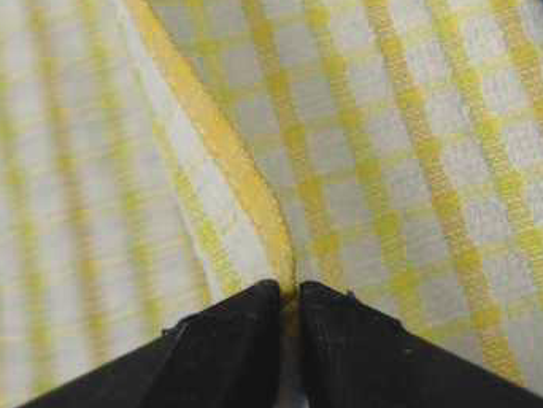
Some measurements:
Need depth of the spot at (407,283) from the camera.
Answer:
~215 mm.
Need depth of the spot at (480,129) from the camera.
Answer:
~222 mm.
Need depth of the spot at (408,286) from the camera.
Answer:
~214 mm.
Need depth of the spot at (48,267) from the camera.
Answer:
~234 mm.
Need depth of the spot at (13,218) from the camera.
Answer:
~240 mm.
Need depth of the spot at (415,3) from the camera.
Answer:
~236 mm.
